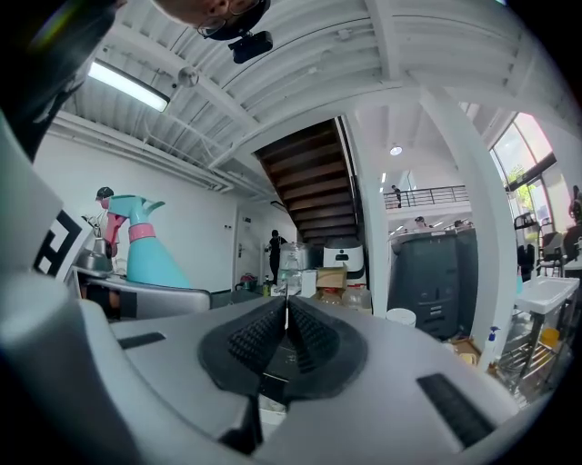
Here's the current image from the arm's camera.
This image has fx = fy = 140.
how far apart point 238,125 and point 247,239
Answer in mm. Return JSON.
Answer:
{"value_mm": 2495}
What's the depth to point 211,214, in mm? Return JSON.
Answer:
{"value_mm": 2610}
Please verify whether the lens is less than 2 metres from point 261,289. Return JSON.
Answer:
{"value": false}
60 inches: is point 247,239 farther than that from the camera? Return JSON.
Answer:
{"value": true}
